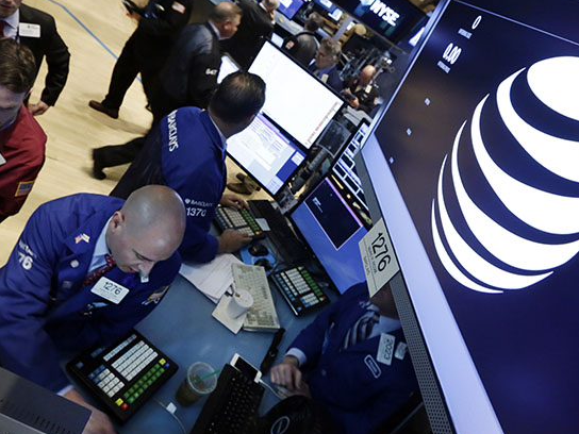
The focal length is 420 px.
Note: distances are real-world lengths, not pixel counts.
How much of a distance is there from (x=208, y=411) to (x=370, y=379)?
1.82 feet

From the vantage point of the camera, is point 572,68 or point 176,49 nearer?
point 572,68

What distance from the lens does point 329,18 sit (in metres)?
9.78

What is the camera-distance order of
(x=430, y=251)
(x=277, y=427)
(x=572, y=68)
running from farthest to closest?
(x=277, y=427) > (x=430, y=251) > (x=572, y=68)

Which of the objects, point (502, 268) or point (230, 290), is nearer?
point (502, 268)

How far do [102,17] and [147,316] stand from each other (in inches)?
229

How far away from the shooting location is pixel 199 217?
193 centimetres

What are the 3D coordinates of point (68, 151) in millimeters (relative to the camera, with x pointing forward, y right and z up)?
(3461, -1917, 567)

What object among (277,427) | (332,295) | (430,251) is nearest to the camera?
(430,251)

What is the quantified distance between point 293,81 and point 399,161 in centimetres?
136

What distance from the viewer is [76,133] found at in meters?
3.70

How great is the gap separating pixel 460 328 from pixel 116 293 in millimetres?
979

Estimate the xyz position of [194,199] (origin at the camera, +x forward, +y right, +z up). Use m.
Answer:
(1.89, -0.44, 0.08)

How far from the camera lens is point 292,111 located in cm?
245

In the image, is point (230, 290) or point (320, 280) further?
point (320, 280)

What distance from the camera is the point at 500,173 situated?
0.82 m

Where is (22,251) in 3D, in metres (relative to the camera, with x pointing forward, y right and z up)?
(1.31, -0.87, -0.11)

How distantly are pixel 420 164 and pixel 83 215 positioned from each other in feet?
3.49

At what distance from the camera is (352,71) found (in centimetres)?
697

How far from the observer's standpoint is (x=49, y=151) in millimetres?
3339

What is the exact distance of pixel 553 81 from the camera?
0.75m

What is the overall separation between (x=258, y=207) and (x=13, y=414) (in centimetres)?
201

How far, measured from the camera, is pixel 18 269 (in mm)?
1290
